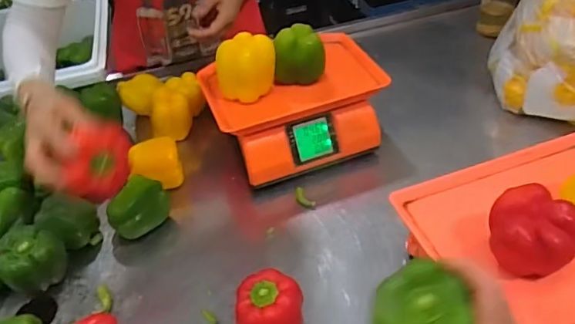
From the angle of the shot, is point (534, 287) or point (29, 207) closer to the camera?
point (534, 287)

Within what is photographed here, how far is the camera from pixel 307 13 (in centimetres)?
191.0

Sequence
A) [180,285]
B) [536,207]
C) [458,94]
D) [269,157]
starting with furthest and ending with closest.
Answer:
[458,94]
[269,157]
[180,285]
[536,207]

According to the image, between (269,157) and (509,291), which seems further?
(269,157)

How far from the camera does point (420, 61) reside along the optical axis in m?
1.09

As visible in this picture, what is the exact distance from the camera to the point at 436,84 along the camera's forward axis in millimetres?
1035

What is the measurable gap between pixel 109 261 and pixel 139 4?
473 millimetres

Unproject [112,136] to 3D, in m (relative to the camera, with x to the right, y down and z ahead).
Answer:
(-0.215, -0.031, 0.609)

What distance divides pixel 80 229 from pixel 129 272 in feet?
0.32

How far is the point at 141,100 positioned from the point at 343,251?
0.48 m

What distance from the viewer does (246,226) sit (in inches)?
32.25

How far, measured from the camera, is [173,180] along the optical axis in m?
0.80

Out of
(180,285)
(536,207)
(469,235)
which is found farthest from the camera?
(180,285)

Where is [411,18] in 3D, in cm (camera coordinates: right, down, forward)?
(31.2, -35.8, 124.1)

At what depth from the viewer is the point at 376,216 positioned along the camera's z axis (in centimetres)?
75.2

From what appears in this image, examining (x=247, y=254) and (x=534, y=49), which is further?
(x=534, y=49)

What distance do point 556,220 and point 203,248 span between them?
1.549 feet

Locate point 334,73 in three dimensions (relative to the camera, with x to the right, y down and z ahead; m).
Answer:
(0.078, -0.147, 0.826)

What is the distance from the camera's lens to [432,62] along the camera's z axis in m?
1.08

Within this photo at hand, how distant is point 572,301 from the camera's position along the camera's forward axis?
1.639 feet

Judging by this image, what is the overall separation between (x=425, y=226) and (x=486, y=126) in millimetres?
448

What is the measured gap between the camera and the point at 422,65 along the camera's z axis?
1.08 metres

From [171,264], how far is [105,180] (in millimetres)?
173
